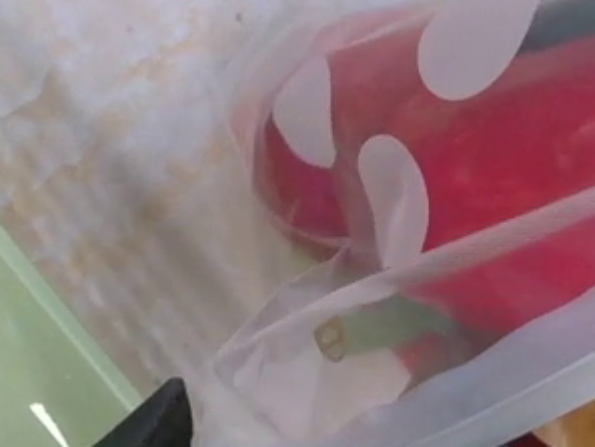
* **pixel (191, 39) camera distance:** 337 millimetres.
* **pixel (49, 379) to pixel (169, 395) depth separation:** 182 millimetres.
* **pixel (13, 347) depth value:** 315 millimetres.
* **depth at pixel (39, 107):** 325 millimetres.
